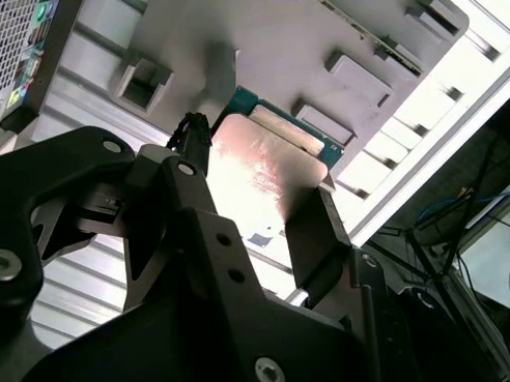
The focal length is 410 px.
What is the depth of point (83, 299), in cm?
48.5
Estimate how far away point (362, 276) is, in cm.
11.1
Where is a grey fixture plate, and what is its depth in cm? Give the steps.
Position in the image: (213, 1)
Opposite edges: (146, 9), (419, 79)
Size in pixels = √((419 - 146)² + (79 - 9)²) = 282 px
Physical size ≈ 21.5 cm
Distance from the camera = focal length · physical size / size in pixels = 410 · 21.5 / 282 = 31.3 cm
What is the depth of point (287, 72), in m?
0.335
